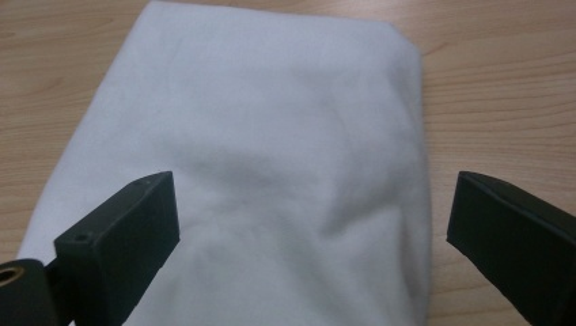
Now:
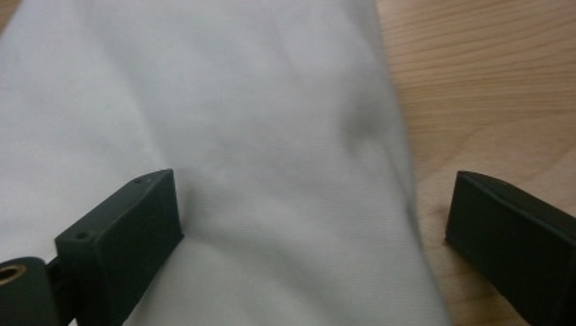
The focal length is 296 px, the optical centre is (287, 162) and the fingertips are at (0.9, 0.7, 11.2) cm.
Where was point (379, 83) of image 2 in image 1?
[411, 148]
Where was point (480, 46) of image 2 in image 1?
[508, 117]
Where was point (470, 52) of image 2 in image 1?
[500, 121]
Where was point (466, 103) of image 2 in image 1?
[491, 169]
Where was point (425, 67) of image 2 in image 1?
[460, 129]
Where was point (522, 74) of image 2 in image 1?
[541, 149]
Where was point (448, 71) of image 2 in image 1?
[479, 136]
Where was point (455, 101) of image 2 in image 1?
[482, 165]
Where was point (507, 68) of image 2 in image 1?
[529, 142]
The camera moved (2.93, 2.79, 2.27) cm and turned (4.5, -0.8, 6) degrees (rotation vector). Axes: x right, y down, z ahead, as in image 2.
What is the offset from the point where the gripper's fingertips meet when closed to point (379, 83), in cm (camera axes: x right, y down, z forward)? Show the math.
Match in image 1: (411, 148)
Lens distortion: small
Without the rotation = (411, 148) rotated by (-4.5, 0.8, -6) degrees = (415, 158)
Parallax in y = 158 - 83 = 75 px
Pixels from centre = 158 - 162 = -4 px
Depth = (focal length * move down - pixels from centre * move ahead) / parallax = (296 * 2.79 - (-4) * 2.27) / 75 = (825.84 - (-9.08)) / 75 = 834.92 / 75 = 11.1 cm
Right of the camera = (x - centre x) * depth / focal length = (379 - 287) * 11.1 / 296 = 3.4 cm
Down from the camera = (y - centre y) * depth / focal length = (83 - 162) * 11.1 / 296 = -3.0 cm
Offset = (right, down, depth) - fingertips = (3.4, -3.0, 11.1) - (0.9, 0.7, 11.2) = (2.5, -3.7, -0.1) cm
If I closed now, would that point be between the fingertips? no
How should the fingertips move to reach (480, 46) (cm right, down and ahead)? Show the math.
Match in image 1: (508, 117)
Lens distortion: small
Without the rotation = (508, 117) rotated by (-4.5, 0.8, -6) degrees = (507, 117)
Parallax in y = 117 - 46 = 71 px
Pixels from centre = 117 - 162 = -45 px
Depth = (focal length * move down - pixels from centre * move ahead) / parallax = (296 * 2.79 - (-45) * 2.27) / 71 = (825.84 - (-102.15)) / 71 = 927.99 / 71 = 13.1 cm
Right of the camera = (x - centre x) * depth / focal length = (480 - 287) * 13.1 / 296 = 8.5 cm
Down from the camera = (y - centre y) * depth / focal length = (46 - 162) * 13.1 / 296 = -5.1 cm
Offset = (right, down, depth) - fingertips = (8.5, -5.1, 13.1) - (0.9, 0.7, 11.2) = (7.6, -5.8, 1.9) cm
If I closed now, would that point be between the fingertips? no
